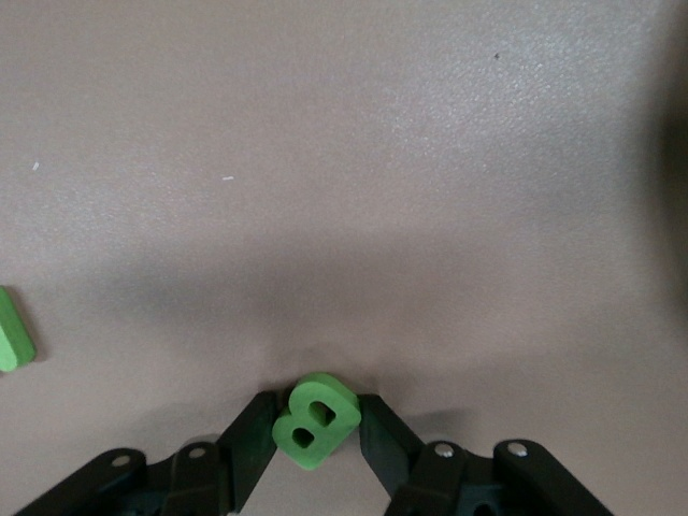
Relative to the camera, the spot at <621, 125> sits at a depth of 5.0 in.
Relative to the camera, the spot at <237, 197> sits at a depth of 5.6 in.
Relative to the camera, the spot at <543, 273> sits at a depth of 5.4 in.
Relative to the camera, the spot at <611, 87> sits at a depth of 4.9 in.
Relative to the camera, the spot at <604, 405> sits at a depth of 5.6 in.
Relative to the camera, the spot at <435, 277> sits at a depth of 5.5 in.
